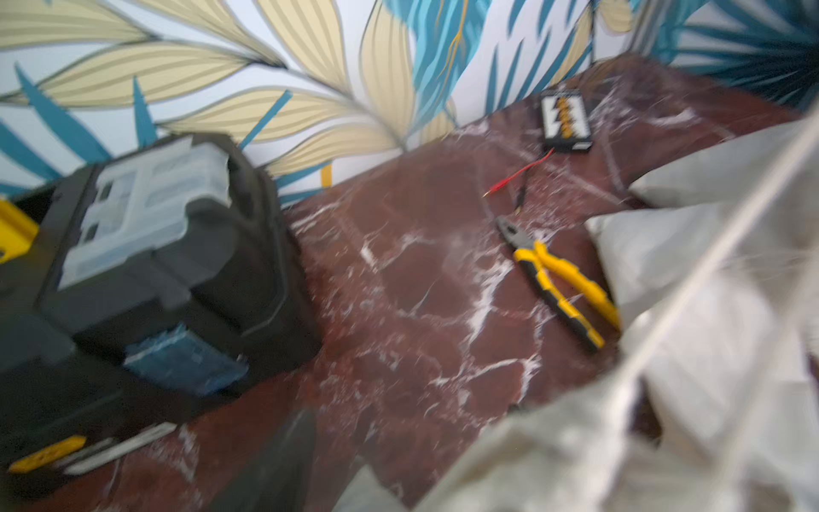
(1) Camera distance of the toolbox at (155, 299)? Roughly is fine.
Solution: It's about 18 centimetres away.
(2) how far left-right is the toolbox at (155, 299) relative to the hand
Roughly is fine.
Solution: My estimate is 16 centimetres to the left.
